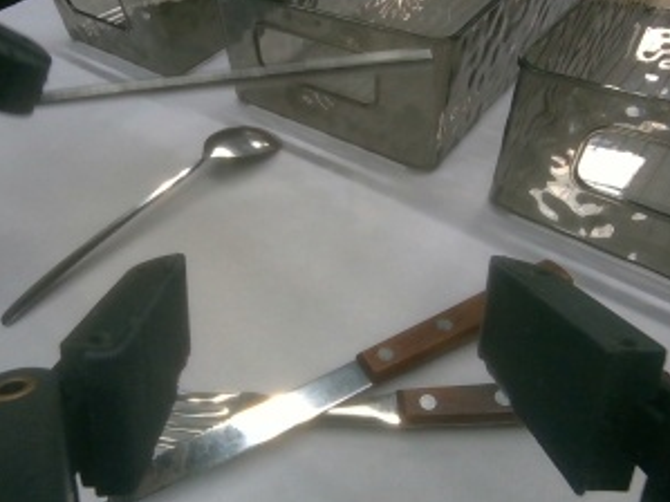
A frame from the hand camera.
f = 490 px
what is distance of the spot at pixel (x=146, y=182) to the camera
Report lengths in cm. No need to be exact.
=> about 28 centimetres
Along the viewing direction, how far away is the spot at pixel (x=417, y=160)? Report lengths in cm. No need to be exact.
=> about 27 centimetres
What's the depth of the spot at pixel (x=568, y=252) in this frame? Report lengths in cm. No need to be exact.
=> about 23 centimetres
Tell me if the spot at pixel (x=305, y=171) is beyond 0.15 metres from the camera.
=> yes
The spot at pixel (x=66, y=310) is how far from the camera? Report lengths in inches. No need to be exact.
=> about 9 inches
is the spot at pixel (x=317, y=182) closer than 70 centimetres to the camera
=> yes
